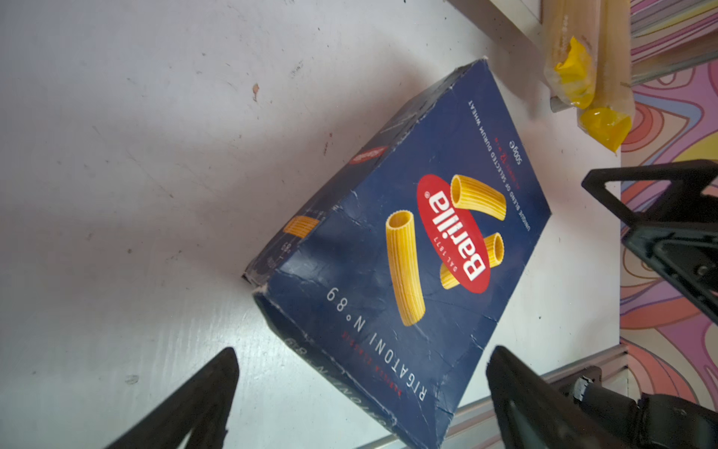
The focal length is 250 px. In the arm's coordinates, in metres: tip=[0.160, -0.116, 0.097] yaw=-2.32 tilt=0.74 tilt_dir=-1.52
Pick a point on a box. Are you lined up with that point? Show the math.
Box: pixel (350, 262)
Spot straight below the gripper: (332, 342)
Offset right in the image ≈ 0.010 m
Offset up in the image ≈ 0.032 m
Image right, in the arm's axes = (cos(yaw), sin(yaw)) = (cos(-2.32), sin(-2.32)) = (-0.681, -0.732)
Image up, in the arm's axes = (-sin(yaw), cos(yaw)) = (0.732, -0.681)
Move = offset right × image right + offset up × image up = 0.010 × (-0.681, -0.732) + 0.032 × (0.732, -0.681) = (0.017, -0.029) m
Target = tip + move = (0.160, -0.116) + (0.017, -0.029) = (0.177, -0.145) m
Length of the move = √(0.017² + (-0.029)²) = 0.034 m
Lined up (within 0.02 m)? 0.034 ≥ 0.02, so no
